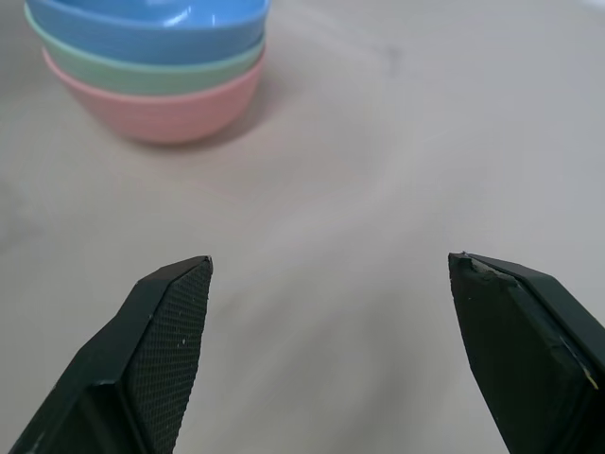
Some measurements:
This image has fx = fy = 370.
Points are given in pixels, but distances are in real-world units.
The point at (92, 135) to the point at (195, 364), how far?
Somewhere around 22.3 centimeters.
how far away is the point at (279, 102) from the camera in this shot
Estimated at 30.2 centimeters.
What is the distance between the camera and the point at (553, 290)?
I'd estimate 6.9 centimeters.
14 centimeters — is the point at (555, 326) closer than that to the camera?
yes
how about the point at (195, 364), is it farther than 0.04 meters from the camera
yes
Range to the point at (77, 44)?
I'd estimate 18.1 centimeters.
